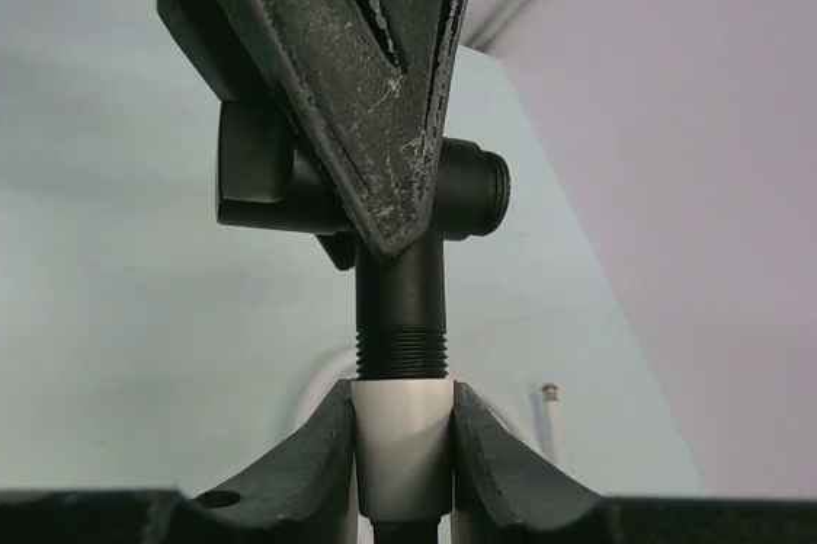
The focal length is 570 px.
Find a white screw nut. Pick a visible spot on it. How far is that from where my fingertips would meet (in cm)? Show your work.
Where the fingertips would meet: pixel (404, 393), depth ~ 14.9 cm
White screw nut: pixel (403, 447), depth ~ 11.9 cm
Forward = object depth - fingertip depth = 11.9 - 14.9 = -3.0 cm
Right of the fingertips ~ 0.0 cm
Down from the fingertips ~ 0.8 cm
Straight-line distance = sqrt(forward**2 + right**2 + down**2) = sqrt((-3.0)**2 + 0.0**2 + 0.8**2) = 3.1 cm
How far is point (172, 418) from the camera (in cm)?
35.0
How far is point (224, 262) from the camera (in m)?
0.42
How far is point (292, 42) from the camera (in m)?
0.10
